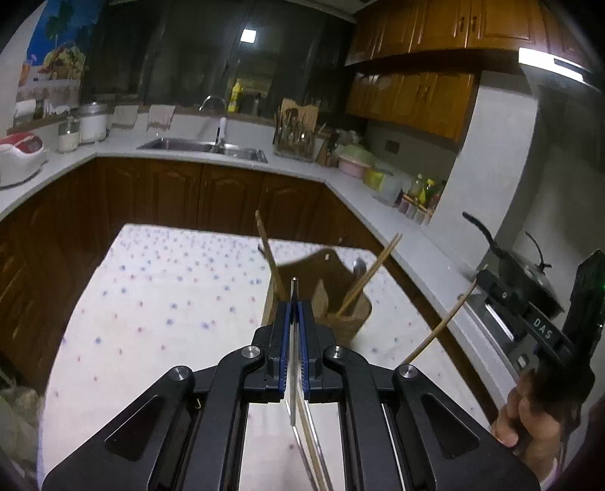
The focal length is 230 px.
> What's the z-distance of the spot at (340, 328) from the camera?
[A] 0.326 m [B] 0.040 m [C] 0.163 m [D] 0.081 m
[A] 0.326 m
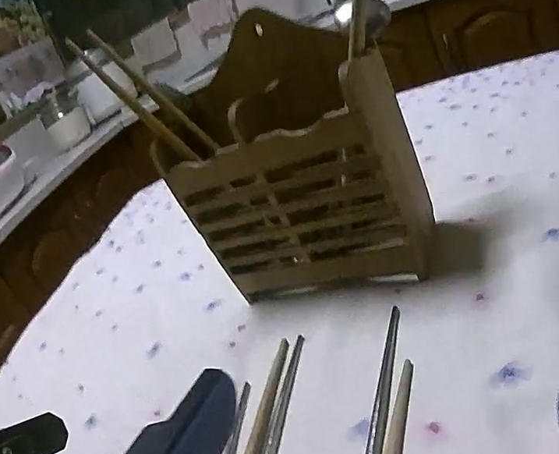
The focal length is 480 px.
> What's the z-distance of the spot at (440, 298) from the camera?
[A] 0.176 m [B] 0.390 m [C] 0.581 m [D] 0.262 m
[D] 0.262 m
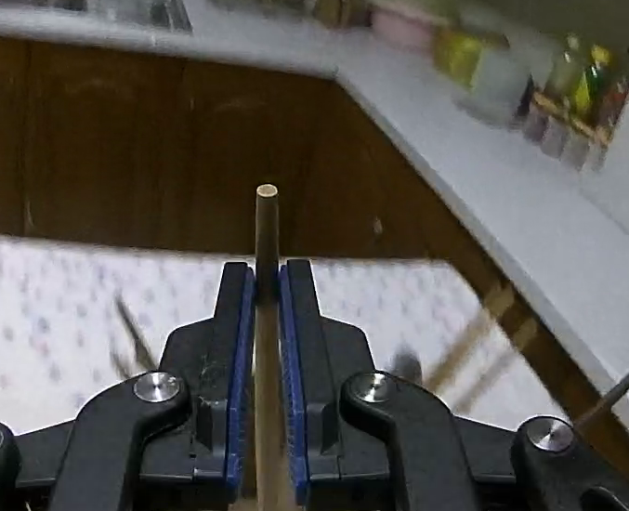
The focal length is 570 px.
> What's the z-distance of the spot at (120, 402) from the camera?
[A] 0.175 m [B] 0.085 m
[B] 0.085 m
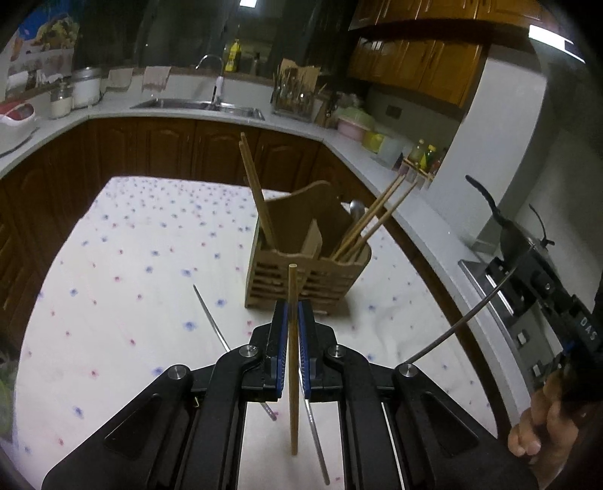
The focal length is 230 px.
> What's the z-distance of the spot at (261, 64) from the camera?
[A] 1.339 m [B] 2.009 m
[A] 1.339 m
